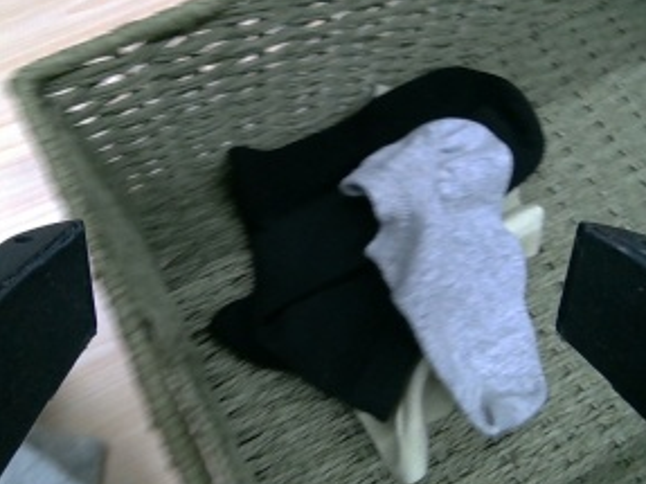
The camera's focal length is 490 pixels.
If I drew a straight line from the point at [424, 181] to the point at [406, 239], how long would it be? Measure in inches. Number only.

1.0

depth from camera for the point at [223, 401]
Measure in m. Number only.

0.225

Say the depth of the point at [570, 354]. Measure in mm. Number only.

248

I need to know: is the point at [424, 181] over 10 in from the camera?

Nope

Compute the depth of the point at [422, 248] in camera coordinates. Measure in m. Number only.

0.193

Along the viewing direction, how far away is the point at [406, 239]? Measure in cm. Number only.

20.2

